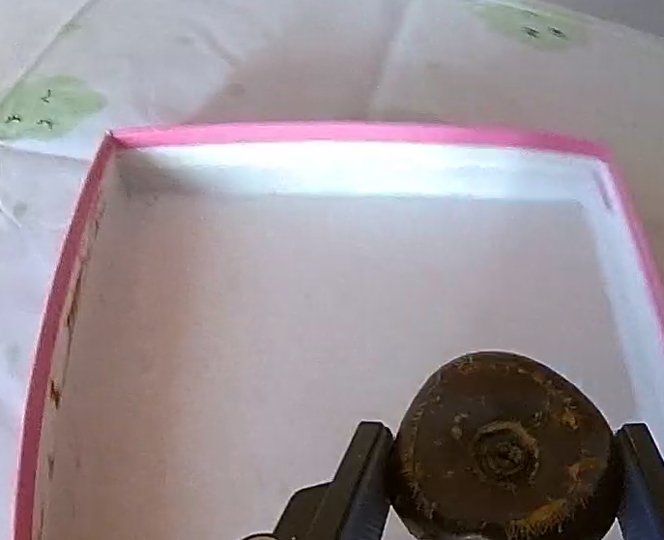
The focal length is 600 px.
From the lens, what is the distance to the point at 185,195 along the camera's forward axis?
0.726ft

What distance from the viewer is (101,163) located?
19.9cm

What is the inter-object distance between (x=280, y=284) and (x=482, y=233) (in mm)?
76

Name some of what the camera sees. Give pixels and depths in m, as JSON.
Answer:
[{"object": "dark brown fruit", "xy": [505, 461], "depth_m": 0.092}, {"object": "pink-rimmed tray", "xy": [350, 133], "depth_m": 0.206}]

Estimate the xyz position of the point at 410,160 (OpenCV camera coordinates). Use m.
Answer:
(0.027, -0.039, 0.211)

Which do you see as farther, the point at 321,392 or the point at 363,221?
the point at 363,221

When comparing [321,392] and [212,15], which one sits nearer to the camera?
[321,392]

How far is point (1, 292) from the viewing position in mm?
207

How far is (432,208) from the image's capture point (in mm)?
219

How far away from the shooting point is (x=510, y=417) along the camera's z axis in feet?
0.317

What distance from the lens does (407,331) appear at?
0.628 feet

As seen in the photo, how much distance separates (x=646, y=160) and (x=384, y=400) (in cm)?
17.0

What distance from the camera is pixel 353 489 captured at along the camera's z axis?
0.090 meters

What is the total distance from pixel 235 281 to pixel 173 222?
0.036m

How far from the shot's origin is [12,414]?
0.181m

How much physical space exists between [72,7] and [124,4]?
3.6 centimetres

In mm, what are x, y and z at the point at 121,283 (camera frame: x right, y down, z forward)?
(-75, 4, 201)
